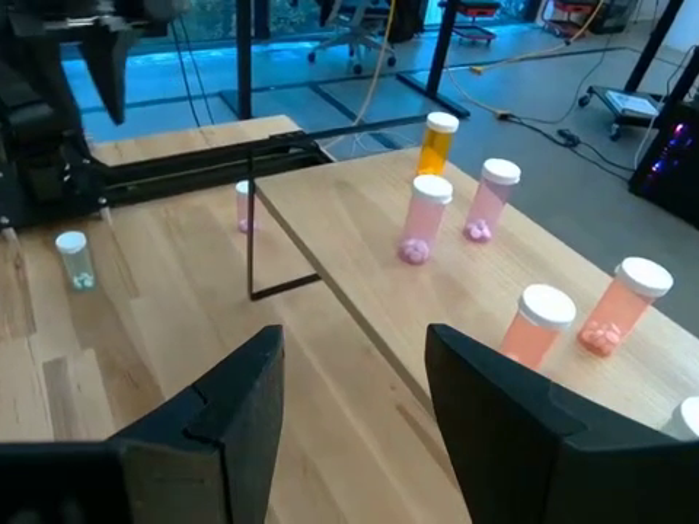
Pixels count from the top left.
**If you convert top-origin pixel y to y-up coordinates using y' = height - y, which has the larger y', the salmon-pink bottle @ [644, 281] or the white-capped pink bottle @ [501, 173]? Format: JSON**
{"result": "the white-capped pink bottle"}

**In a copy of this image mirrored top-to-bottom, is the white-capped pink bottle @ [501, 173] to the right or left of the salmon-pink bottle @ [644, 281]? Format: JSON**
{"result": "left"}

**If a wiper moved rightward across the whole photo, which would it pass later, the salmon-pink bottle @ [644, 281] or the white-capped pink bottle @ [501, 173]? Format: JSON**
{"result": "the salmon-pink bottle"}

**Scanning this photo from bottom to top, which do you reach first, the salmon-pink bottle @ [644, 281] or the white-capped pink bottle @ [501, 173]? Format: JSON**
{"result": "the salmon-pink bottle"}

